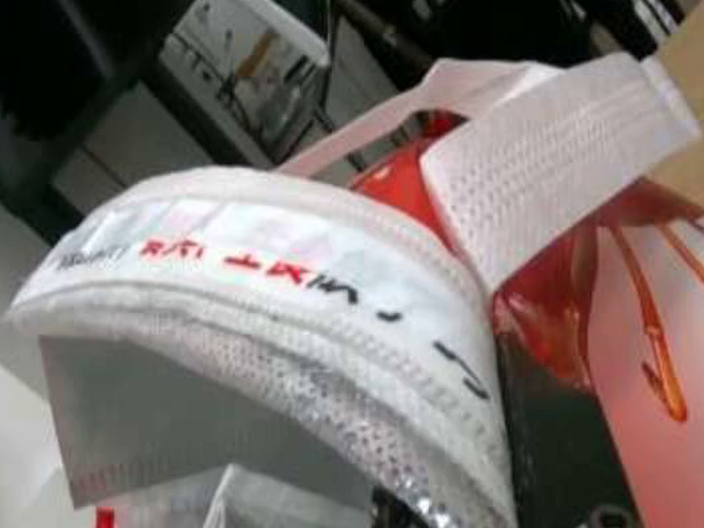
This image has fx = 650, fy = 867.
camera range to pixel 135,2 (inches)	46.6
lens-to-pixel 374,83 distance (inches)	103.1
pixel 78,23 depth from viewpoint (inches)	41.9
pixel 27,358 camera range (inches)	34.8
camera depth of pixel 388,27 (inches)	104.6
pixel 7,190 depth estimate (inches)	34.1
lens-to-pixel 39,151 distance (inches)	35.5
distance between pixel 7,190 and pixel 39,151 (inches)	2.3
